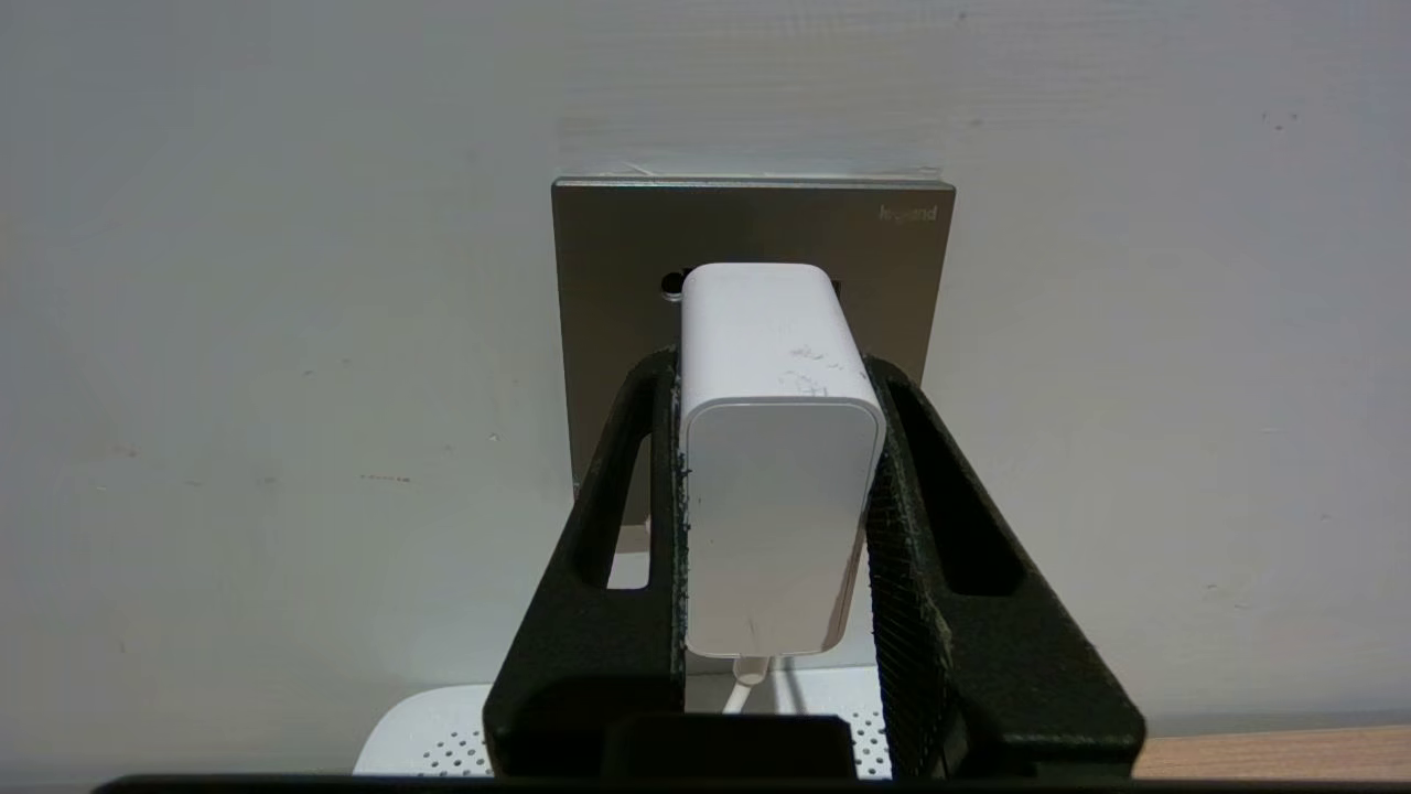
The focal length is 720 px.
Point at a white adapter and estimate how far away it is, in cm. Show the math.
Position in the image: (781, 411)
Opposite edges: (685, 459), (878, 459)
Size in pixels = 878 - 685 = 193 px
Real size ≈ 3.1 cm
Distance = focal length · real size / size in pixels = 720 · 3.1 / 193 = 11.6 cm
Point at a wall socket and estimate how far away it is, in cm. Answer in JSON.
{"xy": [644, 229], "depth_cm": 15.9}
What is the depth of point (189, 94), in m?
0.15
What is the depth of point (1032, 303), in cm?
18.1
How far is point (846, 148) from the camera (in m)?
0.16
